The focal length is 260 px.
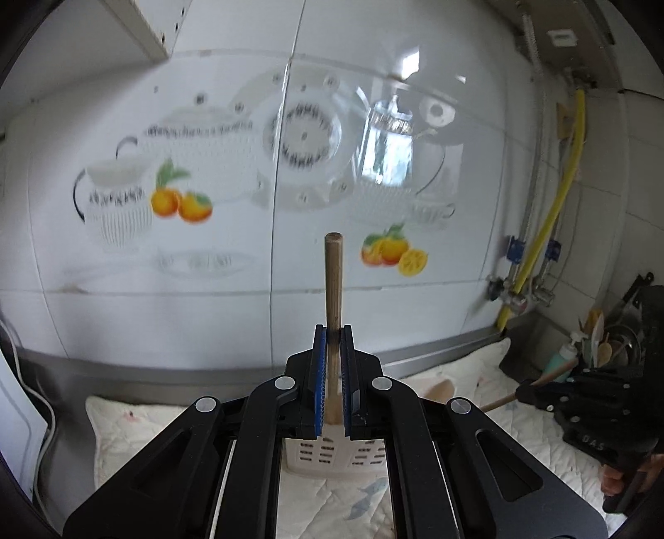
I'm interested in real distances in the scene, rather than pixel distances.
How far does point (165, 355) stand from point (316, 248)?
23.1 cm

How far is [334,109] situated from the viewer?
219 mm

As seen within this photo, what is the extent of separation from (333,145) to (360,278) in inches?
6.08

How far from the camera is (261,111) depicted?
19.9cm

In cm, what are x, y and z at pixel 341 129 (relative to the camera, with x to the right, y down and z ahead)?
(0.7, -13.9, 23.0)

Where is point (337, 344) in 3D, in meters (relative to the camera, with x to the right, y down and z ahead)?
(0.002, 0.037, 0.121)

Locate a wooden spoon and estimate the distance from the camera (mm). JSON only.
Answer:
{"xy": [503, 401], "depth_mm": 191}

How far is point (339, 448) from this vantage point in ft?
0.727

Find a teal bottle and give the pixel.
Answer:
[562, 358]

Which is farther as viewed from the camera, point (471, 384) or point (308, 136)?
point (471, 384)

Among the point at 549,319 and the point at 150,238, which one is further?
the point at 549,319

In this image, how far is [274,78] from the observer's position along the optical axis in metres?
0.189

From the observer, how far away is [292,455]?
0.771 ft

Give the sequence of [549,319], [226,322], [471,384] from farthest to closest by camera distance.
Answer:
[549,319] > [471,384] > [226,322]

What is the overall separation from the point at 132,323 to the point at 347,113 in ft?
1.098

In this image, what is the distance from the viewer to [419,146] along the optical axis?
0.862 ft

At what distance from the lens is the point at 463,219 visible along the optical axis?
1.061ft

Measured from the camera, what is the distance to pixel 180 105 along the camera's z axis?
0.555 ft

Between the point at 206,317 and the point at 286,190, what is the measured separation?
16.4 centimetres
